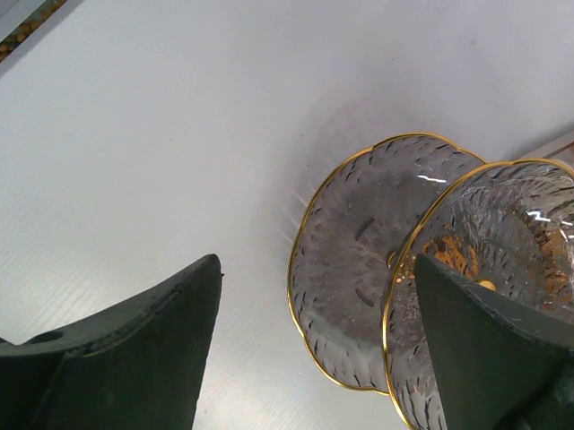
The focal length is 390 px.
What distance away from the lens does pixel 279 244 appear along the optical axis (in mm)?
336

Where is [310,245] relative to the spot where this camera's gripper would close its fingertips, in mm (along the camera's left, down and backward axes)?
(-9, 7, -182)

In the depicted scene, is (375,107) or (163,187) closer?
(163,187)

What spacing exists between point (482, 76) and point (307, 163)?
209mm

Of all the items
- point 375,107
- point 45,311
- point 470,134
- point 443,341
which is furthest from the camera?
point 470,134

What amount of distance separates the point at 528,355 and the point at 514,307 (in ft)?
0.085

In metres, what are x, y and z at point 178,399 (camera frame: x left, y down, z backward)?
(0.029, 0.050, -0.106)

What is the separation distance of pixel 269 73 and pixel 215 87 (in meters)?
0.046

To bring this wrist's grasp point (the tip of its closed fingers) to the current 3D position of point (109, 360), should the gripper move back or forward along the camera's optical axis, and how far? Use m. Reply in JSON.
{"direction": "back", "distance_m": 0.075}

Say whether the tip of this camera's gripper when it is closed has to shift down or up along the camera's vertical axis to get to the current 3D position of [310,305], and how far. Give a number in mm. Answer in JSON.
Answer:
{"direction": "down", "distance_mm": 61}

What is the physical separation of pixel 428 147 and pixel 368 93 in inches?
2.86

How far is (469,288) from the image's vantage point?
0.102m

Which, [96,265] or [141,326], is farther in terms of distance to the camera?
[96,265]

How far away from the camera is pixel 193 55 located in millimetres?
301

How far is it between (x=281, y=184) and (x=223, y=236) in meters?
0.065

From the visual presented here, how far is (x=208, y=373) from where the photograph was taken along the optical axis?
1.086 feet

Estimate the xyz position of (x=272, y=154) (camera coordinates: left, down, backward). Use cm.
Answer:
(1.1, -5.1, -32.6)

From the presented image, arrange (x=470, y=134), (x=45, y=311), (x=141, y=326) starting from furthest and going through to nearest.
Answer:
(x=470, y=134) → (x=45, y=311) → (x=141, y=326)

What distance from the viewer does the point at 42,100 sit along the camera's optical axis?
27.9 cm

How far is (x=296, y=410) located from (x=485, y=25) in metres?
0.421

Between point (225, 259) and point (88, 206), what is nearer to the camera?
point (88, 206)

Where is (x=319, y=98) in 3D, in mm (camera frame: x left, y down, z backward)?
(-29, -101, -332)

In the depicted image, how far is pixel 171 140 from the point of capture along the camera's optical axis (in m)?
0.304

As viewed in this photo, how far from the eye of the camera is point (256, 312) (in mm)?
337

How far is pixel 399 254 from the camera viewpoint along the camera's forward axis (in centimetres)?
20.6

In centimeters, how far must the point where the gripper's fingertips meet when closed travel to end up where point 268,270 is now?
19.1

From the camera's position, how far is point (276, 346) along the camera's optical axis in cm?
34.6
